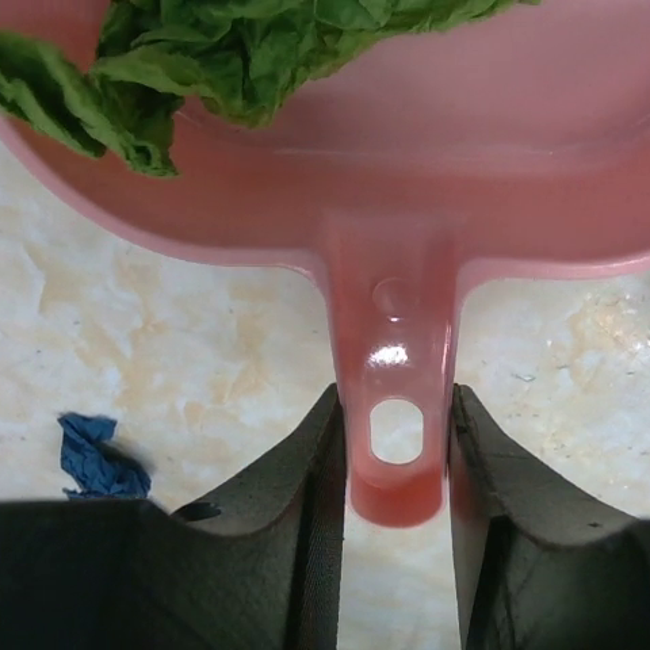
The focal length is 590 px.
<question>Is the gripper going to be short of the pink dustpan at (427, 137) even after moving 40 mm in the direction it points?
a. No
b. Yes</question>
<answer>a. No</answer>
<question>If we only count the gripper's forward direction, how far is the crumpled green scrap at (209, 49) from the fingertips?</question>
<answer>0.6 in.</answer>
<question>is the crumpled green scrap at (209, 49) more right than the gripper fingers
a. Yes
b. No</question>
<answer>b. No</answer>
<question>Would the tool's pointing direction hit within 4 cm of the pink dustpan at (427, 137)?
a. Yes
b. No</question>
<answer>b. No</answer>
